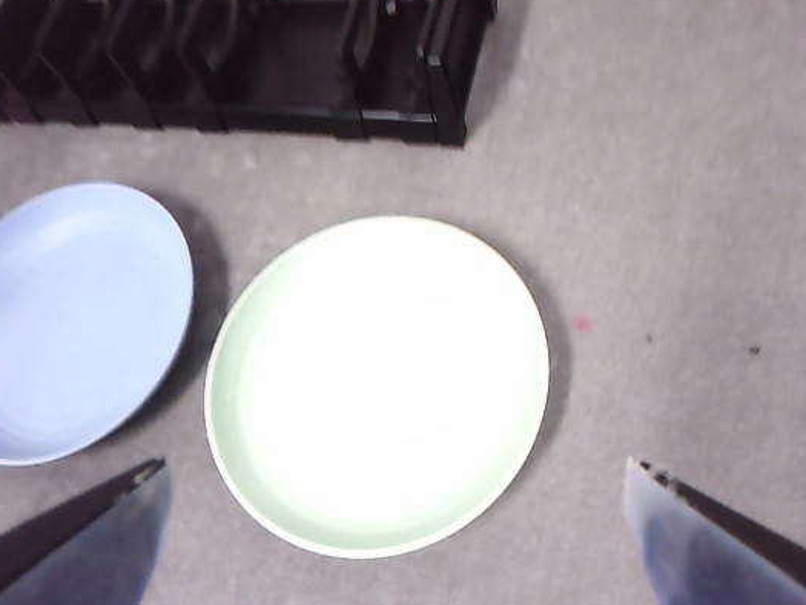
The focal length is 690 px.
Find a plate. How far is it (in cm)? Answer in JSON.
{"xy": [378, 372], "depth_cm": 41.6}
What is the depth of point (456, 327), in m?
0.415
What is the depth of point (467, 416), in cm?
39.4
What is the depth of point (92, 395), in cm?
45.6
